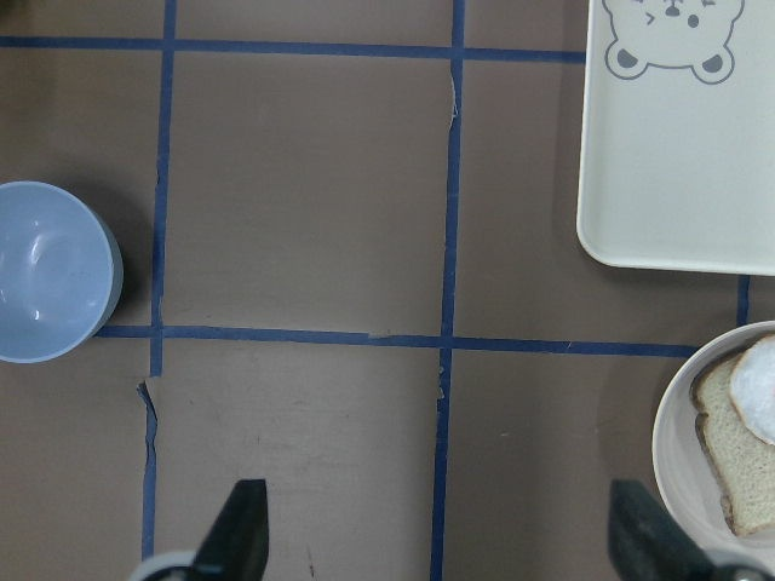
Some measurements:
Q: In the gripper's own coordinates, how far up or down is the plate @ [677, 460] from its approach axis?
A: down 4.3in
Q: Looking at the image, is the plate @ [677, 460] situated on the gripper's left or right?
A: right
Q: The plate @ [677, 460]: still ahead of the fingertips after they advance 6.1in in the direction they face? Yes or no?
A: yes
